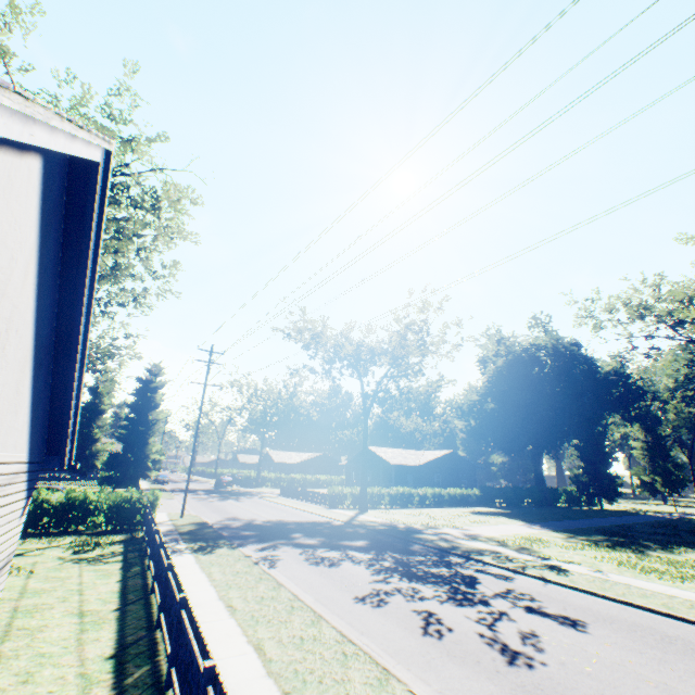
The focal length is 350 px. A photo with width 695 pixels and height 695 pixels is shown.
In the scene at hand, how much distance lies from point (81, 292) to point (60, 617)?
25.6 feet

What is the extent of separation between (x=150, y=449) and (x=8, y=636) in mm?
39171

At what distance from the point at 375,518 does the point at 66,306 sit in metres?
25.4

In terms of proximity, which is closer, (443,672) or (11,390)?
(11,390)

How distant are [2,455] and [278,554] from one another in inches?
479

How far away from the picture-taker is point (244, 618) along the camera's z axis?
8117 mm

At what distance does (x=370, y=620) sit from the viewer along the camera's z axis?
337 inches

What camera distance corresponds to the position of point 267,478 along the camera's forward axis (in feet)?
206

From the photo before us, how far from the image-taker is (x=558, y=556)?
16.5 metres

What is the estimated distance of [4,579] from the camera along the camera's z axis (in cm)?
668

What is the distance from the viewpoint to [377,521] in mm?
24625

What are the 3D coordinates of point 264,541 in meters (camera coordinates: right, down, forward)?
(-4.09, 9.54, 17.11)

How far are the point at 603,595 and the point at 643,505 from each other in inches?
2463

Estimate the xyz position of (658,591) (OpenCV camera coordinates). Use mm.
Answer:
(10310, 8079, 11516)

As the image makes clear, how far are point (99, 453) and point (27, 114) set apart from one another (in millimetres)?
75535

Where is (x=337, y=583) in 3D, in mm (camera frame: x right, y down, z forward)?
(-333, 7625, 11219)

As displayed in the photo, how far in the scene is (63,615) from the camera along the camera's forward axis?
26.7ft

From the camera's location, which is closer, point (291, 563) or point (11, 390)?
point (11, 390)

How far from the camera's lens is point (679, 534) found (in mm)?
25125

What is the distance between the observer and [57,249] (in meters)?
5.31

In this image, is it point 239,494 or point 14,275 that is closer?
point 14,275

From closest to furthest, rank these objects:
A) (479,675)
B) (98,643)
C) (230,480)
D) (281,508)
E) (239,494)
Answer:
(479,675) < (98,643) < (281,508) < (239,494) < (230,480)

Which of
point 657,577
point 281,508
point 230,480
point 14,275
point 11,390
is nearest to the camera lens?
point 14,275
